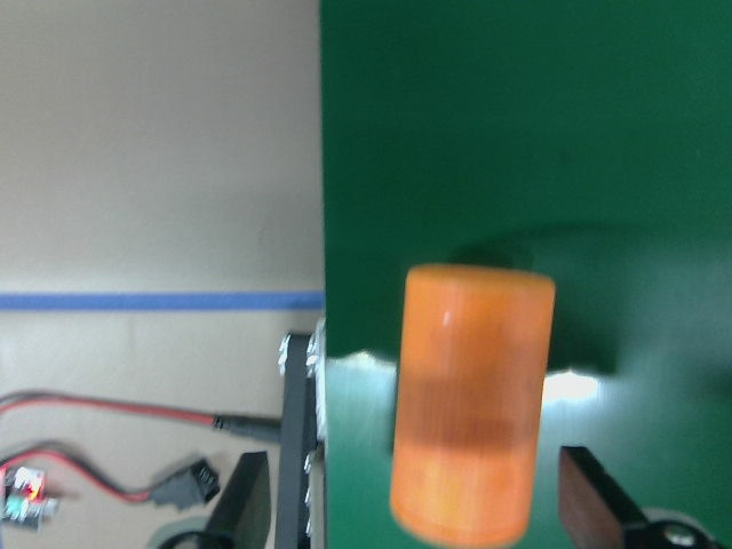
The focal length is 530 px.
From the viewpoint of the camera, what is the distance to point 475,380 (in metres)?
0.146

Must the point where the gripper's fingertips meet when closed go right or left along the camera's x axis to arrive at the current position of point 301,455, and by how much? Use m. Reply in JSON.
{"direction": "left", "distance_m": 0.041}

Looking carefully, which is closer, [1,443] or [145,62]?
[145,62]

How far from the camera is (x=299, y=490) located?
0.731 feet

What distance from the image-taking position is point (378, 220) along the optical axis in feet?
0.610

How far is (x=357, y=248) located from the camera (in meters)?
0.189

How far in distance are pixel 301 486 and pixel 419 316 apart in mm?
111

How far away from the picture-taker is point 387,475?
0.200 m

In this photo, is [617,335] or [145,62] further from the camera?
[145,62]

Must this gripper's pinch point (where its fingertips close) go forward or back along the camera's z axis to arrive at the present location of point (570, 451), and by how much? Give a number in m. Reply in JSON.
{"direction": "back", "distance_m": 0.018}

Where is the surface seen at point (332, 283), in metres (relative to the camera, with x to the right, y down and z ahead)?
(-0.013, 0.002, 0.193)

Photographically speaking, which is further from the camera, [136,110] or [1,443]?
[1,443]

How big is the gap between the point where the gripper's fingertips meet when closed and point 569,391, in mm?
63

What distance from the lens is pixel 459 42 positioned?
17.3 cm

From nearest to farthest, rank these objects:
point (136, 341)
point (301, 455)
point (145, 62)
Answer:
point (301, 455)
point (145, 62)
point (136, 341)

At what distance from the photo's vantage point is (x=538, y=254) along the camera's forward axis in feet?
0.584

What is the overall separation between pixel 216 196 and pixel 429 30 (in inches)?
5.66

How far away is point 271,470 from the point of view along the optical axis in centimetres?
28.5

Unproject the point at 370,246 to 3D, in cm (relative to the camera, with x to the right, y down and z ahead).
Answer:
(0.0, -1.1, 18.8)

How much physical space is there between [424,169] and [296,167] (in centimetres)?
10.1

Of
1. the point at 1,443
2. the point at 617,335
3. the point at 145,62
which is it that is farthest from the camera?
the point at 1,443

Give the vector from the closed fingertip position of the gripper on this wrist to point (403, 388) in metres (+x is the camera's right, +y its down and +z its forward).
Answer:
(-0.002, -0.023, 0.003)

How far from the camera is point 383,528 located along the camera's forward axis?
0.668 feet

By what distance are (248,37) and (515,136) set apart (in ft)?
0.503

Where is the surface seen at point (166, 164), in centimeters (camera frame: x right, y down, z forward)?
(-10.5, -5.8, 27.4)

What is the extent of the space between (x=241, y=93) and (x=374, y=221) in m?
0.123

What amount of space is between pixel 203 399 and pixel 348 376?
0.415 feet
